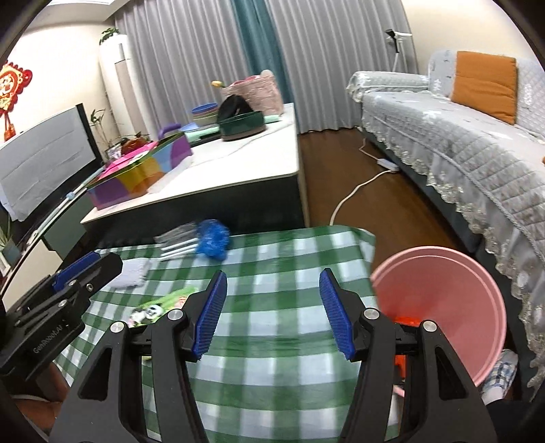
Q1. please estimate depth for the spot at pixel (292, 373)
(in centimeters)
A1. 16.7 cm from the camera.

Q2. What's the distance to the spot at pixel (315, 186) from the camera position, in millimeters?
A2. Maybe 1071 mm.

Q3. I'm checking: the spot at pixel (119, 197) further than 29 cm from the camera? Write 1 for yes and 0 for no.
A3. 1

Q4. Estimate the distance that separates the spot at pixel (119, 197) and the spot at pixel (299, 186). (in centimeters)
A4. Close to 39.3 cm.

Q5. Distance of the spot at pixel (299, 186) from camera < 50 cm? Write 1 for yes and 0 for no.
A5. 1

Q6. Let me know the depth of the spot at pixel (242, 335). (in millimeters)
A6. About 214 mm.

